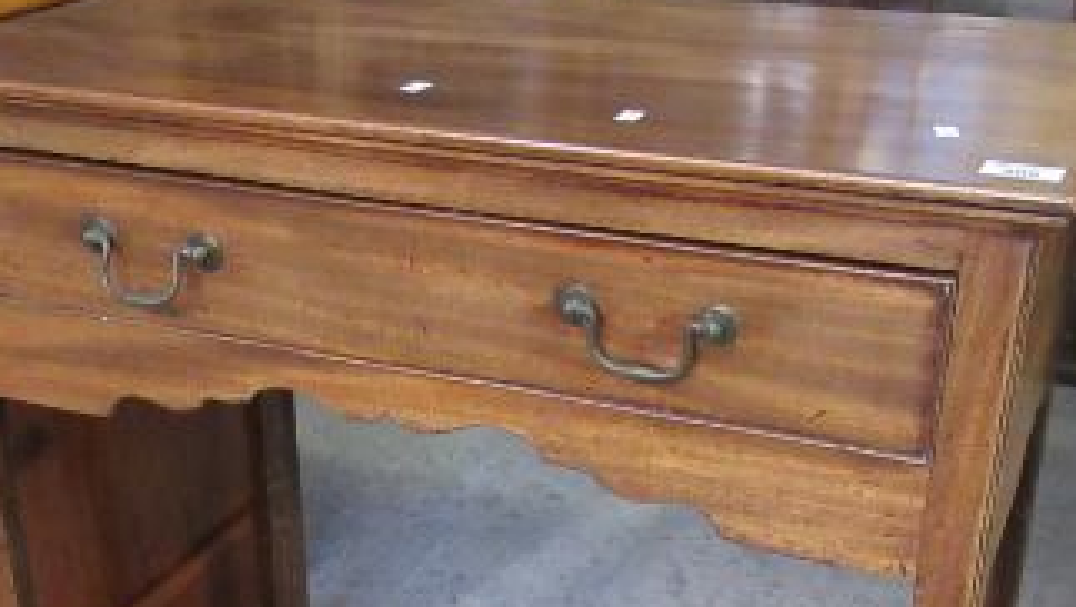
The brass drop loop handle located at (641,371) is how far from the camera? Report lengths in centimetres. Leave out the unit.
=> 149.3
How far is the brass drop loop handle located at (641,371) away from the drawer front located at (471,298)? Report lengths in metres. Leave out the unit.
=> 0.125
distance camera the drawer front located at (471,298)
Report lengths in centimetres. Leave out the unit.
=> 153.0
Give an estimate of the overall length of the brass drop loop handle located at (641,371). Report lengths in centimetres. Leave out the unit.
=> 10.8
